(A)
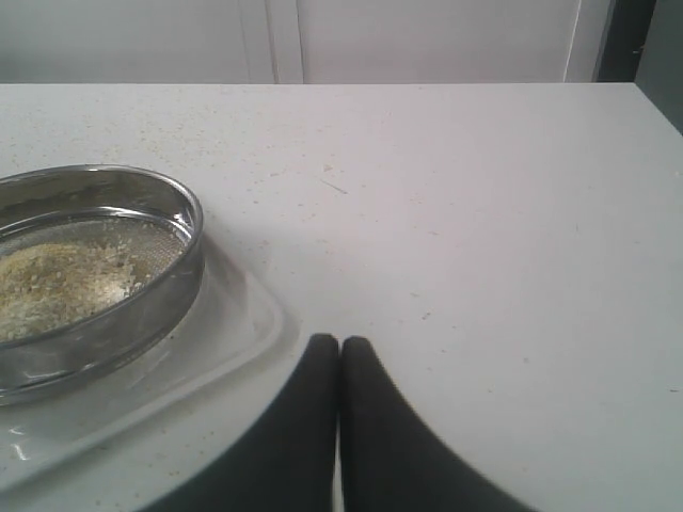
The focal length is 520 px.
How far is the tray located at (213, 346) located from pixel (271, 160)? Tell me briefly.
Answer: Pixel (271, 160) lies at a distance from the tray located at (213, 346) of about 25.8 cm.
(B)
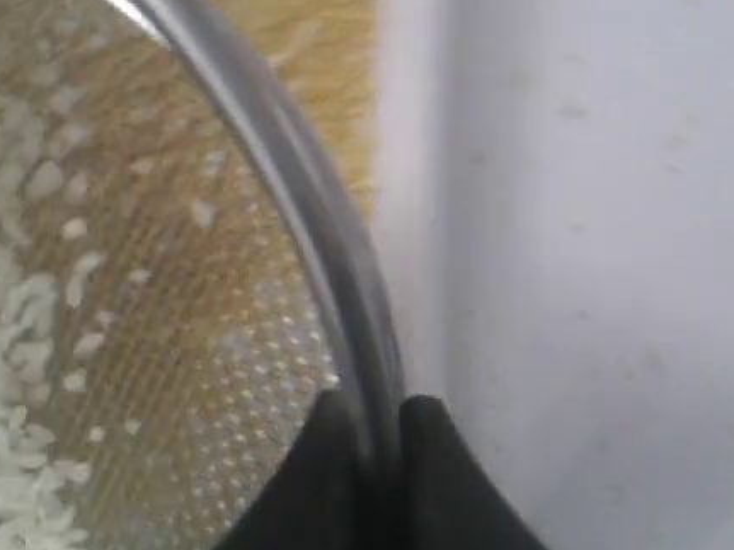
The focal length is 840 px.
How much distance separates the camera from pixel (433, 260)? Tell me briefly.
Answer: From the lens, pixel (433, 260) is about 19.3 cm away.
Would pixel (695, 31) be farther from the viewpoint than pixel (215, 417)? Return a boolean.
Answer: true
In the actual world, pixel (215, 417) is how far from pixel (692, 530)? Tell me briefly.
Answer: The segment joining pixel (215, 417) and pixel (692, 530) has a length of 12.0 cm.
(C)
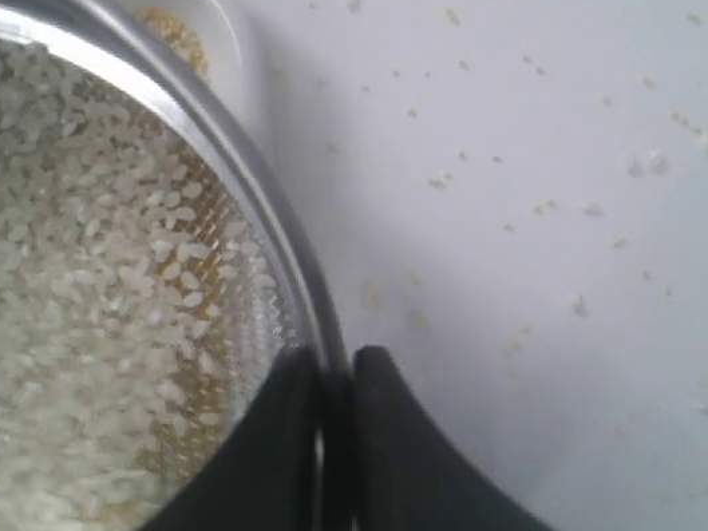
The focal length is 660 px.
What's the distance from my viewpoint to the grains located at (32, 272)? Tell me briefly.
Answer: Looking through the camera, the grains located at (32, 272) is about 14.4 cm away.
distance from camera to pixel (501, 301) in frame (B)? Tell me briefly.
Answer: Relative to the camera, pixel (501, 301) in frame (B) sits at a depth of 19.2 cm.
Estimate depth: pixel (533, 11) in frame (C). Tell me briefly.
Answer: Pixel (533, 11) in frame (C) lies at roughly 15.9 cm from the camera.
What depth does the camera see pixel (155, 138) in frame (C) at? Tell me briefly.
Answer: Along the camera's viewing axis, pixel (155, 138) in frame (C) is 14.2 cm out.
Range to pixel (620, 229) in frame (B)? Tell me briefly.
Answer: Pixel (620, 229) in frame (B) is at a depth of 18.6 cm.
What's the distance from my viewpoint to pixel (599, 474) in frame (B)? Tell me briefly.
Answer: The camera is separated from pixel (599, 474) in frame (B) by 19.4 cm.
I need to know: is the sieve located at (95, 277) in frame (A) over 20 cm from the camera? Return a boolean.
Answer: true
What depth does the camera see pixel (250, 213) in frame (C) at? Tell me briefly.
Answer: The camera sees pixel (250, 213) in frame (C) at a depth of 13.9 cm.
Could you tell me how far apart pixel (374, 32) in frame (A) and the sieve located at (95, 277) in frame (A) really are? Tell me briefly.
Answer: From pixel (374, 32) in frame (A) to the sieve located at (95, 277) in frame (A) it is 68.3 cm.
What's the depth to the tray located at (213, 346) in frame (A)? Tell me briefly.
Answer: Along the camera's viewing axis, the tray located at (213, 346) in frame (A) is 34.6 cm out.
